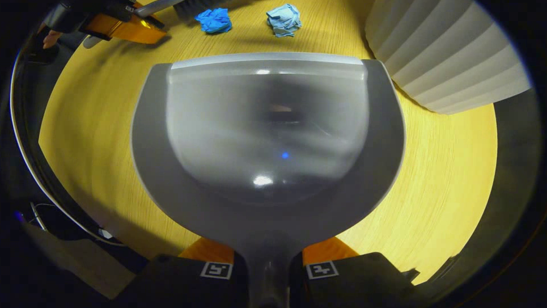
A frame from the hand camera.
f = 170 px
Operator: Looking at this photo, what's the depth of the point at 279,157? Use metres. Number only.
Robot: 0.150
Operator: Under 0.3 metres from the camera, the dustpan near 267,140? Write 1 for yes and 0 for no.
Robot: 1
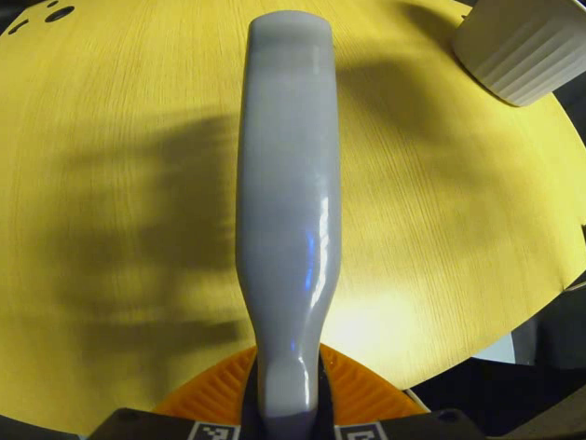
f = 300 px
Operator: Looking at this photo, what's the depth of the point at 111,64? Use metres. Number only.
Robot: 0.228
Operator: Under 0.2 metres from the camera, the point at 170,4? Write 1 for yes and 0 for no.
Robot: 0
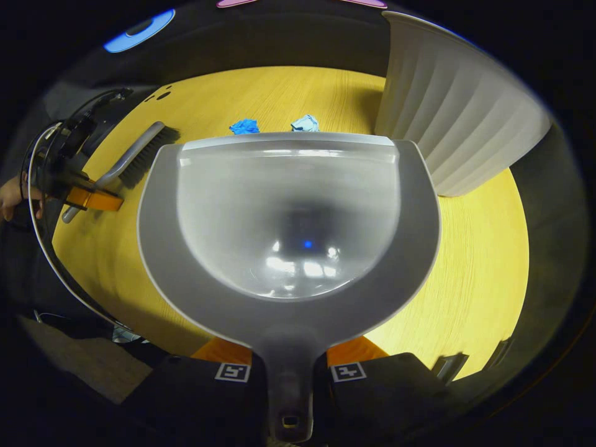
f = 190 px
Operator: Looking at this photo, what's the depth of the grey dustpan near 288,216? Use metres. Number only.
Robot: 0.159
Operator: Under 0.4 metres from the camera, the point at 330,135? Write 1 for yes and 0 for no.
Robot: 1
